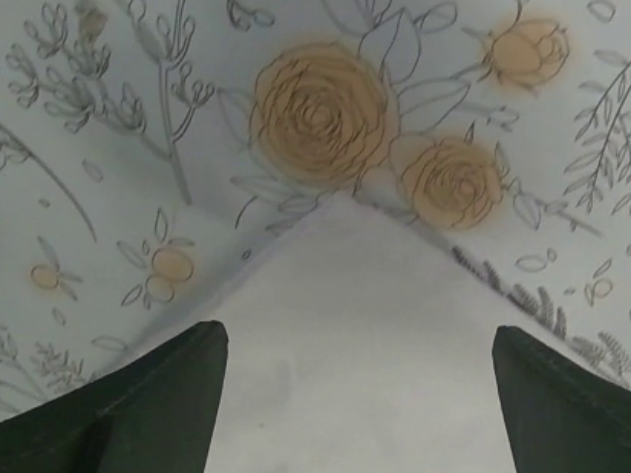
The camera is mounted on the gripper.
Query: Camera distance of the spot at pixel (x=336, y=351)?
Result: About 7.6 in.
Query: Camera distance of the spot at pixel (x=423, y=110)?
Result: About 6.3 in.
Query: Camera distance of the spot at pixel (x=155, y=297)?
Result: About 7.6 in.
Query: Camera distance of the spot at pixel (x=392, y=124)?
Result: About 6.4 in.
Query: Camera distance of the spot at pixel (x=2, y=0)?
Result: About 6.4 in.
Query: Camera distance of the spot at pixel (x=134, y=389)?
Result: About 3.9 in.
